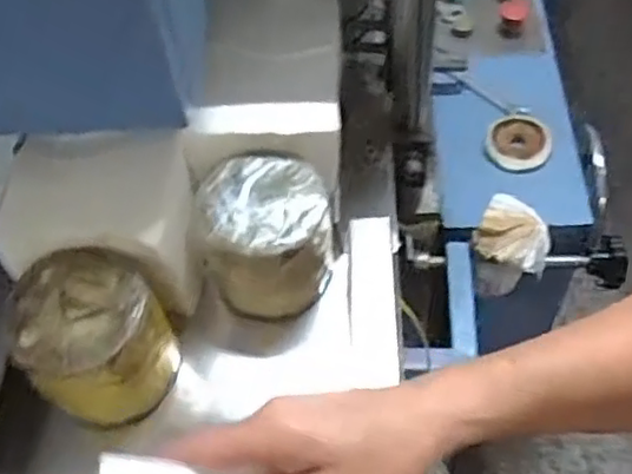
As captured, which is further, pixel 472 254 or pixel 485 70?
pixel 485 70

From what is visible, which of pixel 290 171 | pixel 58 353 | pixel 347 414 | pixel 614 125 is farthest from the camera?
pixel 614 125

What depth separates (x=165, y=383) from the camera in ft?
1.788

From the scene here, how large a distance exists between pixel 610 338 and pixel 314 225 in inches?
8.59

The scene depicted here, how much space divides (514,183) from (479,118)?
0.107 metres

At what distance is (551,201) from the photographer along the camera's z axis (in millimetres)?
817

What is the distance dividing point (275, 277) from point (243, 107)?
128mm

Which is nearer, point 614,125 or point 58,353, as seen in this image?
point 58,353

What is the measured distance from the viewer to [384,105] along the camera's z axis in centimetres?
70.2

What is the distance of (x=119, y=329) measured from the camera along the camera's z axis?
1.610ft

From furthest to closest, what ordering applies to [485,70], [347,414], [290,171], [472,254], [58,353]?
[485,70], [472,254], [290,171], [58,353], [347,414]

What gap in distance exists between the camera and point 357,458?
345 millimetres

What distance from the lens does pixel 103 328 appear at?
0.490 metres

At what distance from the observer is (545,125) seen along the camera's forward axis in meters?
0.868

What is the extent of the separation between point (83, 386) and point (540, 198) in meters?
0.537

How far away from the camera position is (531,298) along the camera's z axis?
2.756 ft

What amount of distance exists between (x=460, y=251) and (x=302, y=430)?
0.479 m

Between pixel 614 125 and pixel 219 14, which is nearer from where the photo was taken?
pixel 219 14

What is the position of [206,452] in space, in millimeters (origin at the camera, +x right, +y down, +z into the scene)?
(-51, 102, 355)

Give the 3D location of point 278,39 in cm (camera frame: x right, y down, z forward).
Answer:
(-2.9, -15.7, 59.4)

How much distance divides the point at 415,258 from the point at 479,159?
14.2 cm

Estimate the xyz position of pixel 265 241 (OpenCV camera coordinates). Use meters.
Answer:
(-0.035, 0.003, 0.517)

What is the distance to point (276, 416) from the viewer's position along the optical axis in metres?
0.345
